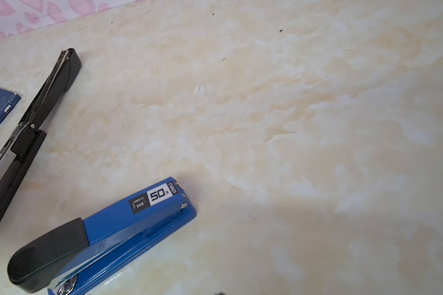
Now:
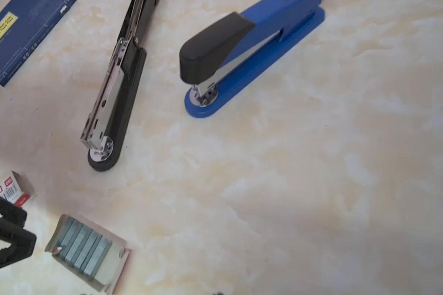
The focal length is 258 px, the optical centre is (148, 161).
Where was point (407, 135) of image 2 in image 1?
[322, 221]
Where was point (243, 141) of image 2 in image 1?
[176, 239]
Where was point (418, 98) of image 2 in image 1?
[325, 181]
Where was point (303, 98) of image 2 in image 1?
[227, 187]
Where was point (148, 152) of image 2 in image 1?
hidden
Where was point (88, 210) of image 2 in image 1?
out of view
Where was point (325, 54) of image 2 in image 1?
[240, 141]
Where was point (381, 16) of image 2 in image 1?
[282, 102]
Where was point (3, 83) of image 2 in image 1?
out of view
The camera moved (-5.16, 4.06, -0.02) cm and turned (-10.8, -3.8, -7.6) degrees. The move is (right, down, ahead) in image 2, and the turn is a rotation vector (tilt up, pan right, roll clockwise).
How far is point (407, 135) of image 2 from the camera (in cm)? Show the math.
Same point in image 1: (322, 221)
Lens distortion: small, but non-square pixels can throw off triangulation
Estimated depth ≈ 18.6 cm
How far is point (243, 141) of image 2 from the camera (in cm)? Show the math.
Same point in image 1: (176, 239)
Lens distortion: small, but non-square pixels can throw off triangulation
Estimated depth ≈ 23.1 cm
